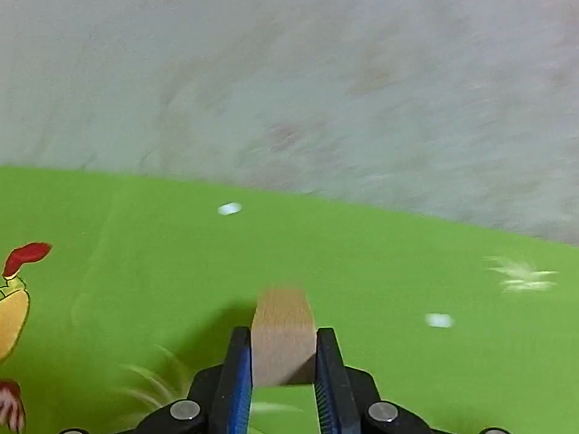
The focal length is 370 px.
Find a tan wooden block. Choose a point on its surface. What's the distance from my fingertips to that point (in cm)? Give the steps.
Where the fingertips would meet: at (281, 335), depth ≈ 13.1 cm
Tan wooden block: at (284, 331), depth ≈ 11.9 cm
Forward = object depth - fingertip depth = 11.9 - 13.1 = -1.2 cm
Right of the fingertips ≈ 0.1 cm
Down from the fingertips ≈ -0.5 cm
Straight-line distance = √(forward² + right² + down²) = √((-1.2)² + 0.1² + (-0.5)²) = 1.3 cm
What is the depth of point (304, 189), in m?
0.291
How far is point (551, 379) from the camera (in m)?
0.214
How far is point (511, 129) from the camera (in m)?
0.243
